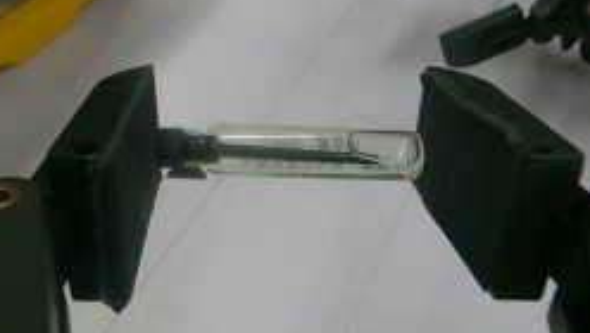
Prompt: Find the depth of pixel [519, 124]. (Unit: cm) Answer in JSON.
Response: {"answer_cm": 8.9}

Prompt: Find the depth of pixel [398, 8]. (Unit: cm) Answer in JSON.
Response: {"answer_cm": 39.2}

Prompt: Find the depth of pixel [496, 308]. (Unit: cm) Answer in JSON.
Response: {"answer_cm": 26.3}

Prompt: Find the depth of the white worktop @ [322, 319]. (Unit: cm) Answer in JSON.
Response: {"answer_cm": 24.4}

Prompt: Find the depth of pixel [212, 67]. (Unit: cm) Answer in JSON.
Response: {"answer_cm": 32.6}

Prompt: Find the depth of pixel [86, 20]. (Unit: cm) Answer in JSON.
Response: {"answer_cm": 33.3}

